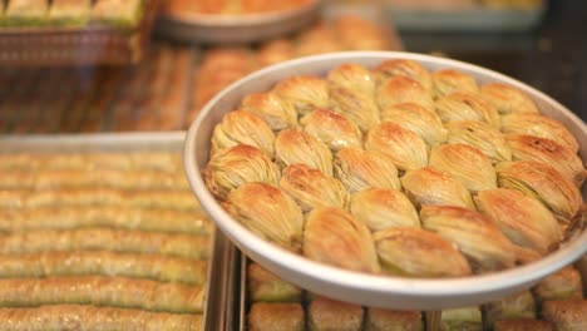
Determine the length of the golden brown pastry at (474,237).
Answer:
Around 0.075 metres long.
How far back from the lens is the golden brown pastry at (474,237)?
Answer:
Around 0.525 metres.
